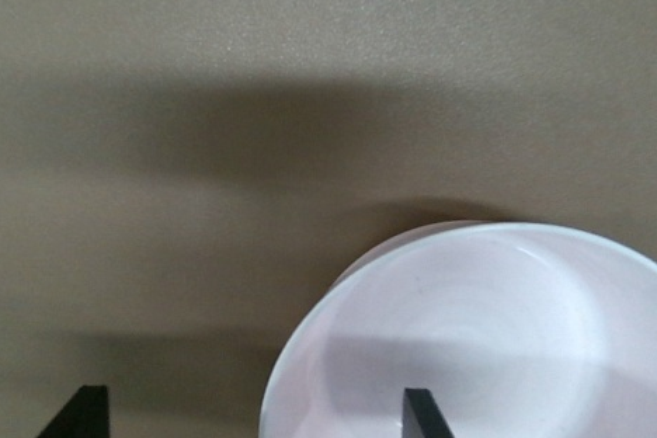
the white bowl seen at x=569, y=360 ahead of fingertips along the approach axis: 0.02 meters
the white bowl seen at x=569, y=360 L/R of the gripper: right
